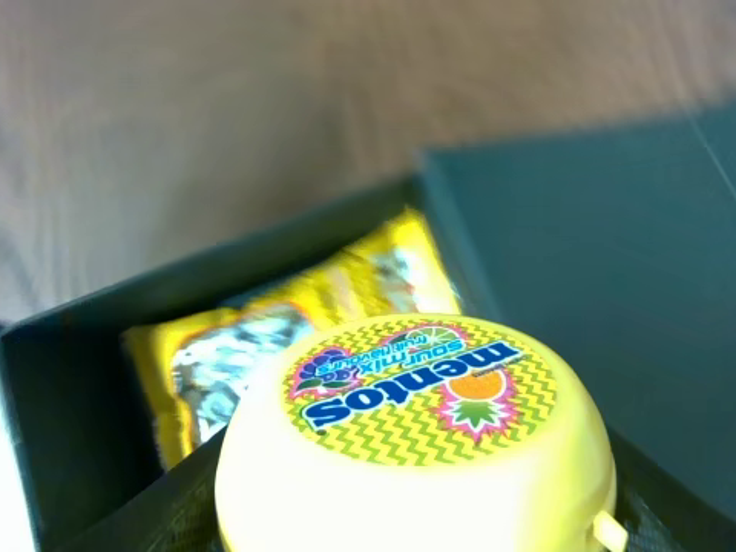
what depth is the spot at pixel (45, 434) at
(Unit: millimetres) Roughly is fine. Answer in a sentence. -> Measured from the camera, the spot at pixel (45, 434) is 203 millimetres away.
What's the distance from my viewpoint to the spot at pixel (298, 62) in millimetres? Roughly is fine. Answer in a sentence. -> Looking through the camera, the spot at pixel (298, 62) is about 303 millimetres away.
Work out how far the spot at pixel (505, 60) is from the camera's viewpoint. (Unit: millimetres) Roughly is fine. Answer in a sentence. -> The distance between the lens and the spot at pixel (505, 60) is 289 millimetres.
